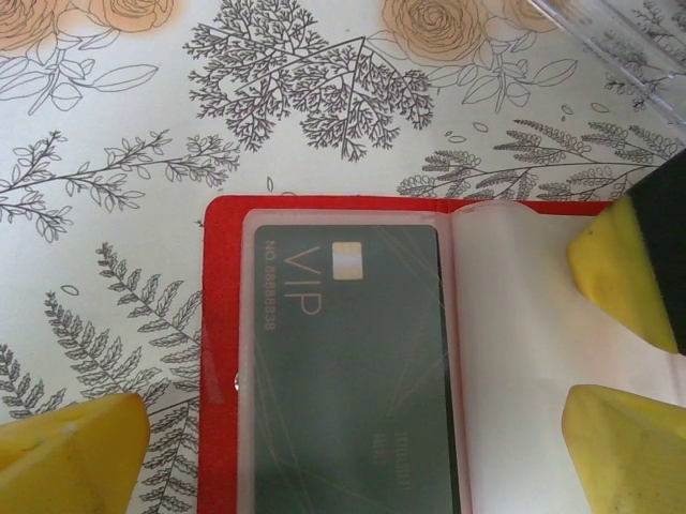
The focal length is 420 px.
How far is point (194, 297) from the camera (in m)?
0.12
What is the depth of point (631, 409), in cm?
7.7
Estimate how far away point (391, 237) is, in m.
0.12
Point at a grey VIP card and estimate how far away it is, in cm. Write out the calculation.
Pixel: (356, 434)
Endpoints: (254, 369), (447, 369)
Size in pixels = 447 − 254 = 193 px
Real size ≈ 5.4 cm
Distance = focal length × real size ÷ size in pixels = 420 × 5.4 ÷ 193 = 11.8 cm
